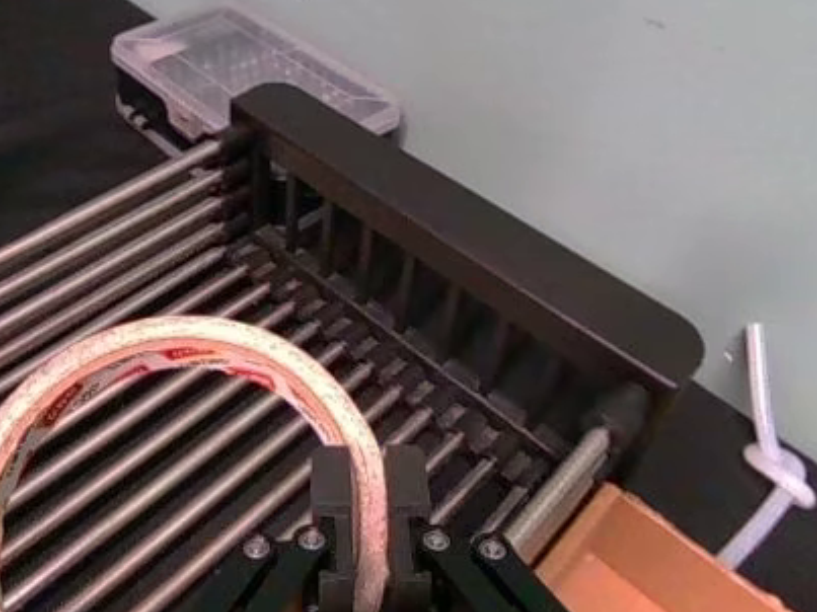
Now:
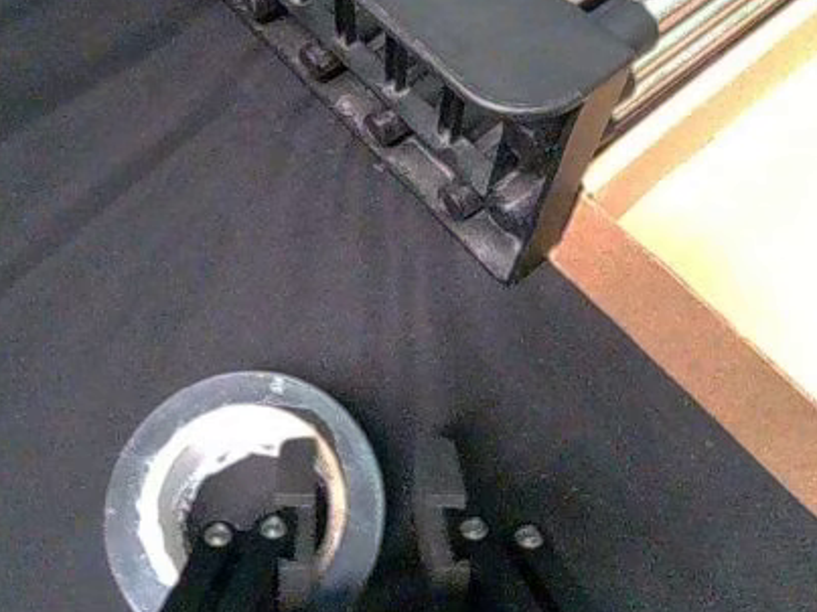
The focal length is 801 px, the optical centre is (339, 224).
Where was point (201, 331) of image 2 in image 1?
out of view
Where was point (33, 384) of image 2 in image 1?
out of view
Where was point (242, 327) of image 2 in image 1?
out of view
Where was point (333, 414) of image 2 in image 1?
out of view
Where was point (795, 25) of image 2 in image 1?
out of view
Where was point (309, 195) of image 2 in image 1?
out of view
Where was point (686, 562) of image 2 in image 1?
out of view
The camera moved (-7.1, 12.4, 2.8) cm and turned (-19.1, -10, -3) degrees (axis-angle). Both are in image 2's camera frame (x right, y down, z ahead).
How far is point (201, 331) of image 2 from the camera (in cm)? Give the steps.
Same point in image 1: out of view, so can't triangulate
Estimated depth ≈ 21.4 cm
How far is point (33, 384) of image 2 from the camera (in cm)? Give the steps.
Same point in image 1: out of view, so can't triangulate
Estimated depth ≈ 20.9 cm
